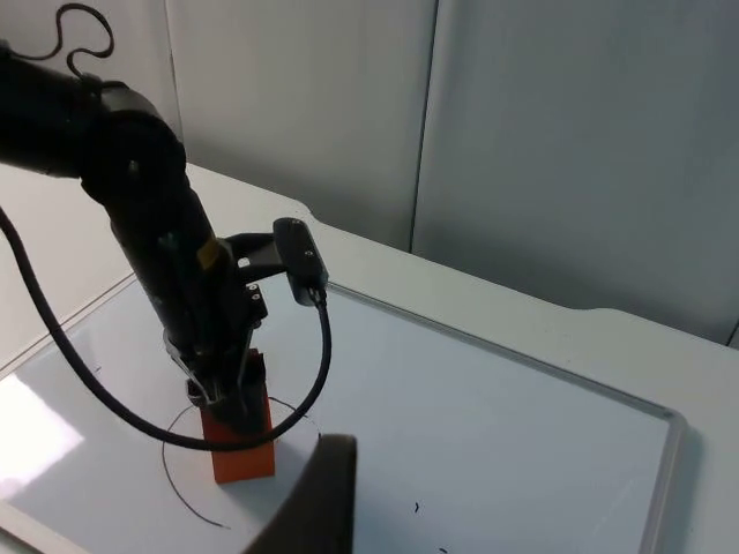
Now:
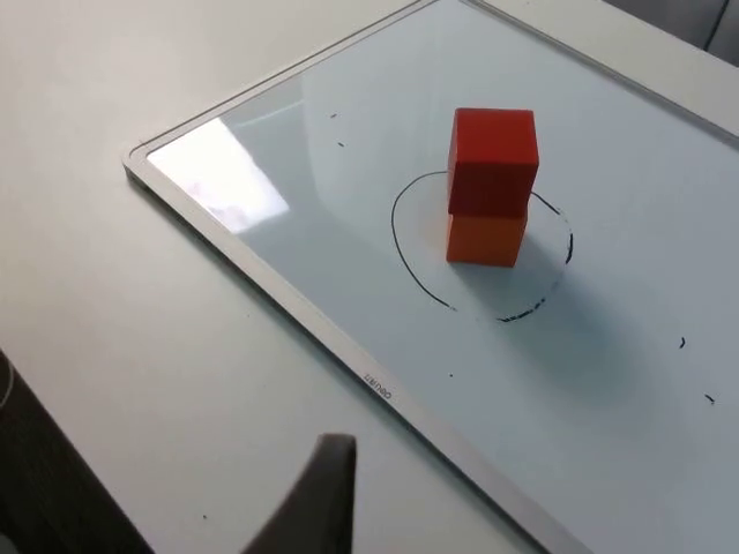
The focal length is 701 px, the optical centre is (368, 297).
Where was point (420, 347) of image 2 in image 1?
out of view
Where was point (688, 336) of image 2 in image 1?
[422, 500]
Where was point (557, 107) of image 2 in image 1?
[294, 324]
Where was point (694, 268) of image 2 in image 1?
[417, 439]
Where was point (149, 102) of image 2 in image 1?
out of view
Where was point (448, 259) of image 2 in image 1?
[217, 481]
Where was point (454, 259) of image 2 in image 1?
[222, 480]
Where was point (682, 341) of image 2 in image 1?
[417, 505]
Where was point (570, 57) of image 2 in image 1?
hidden
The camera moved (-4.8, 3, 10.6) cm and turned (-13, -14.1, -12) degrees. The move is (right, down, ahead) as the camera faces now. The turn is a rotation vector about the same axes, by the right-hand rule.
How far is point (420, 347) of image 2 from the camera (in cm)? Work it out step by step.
Match in image 1: out of view, so can't triangulate
Depth ≈ 45.9 cm
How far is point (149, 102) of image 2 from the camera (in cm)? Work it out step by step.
Match in image 1: out of view, so can't triangulate
Depth ≈ 61.4 cm
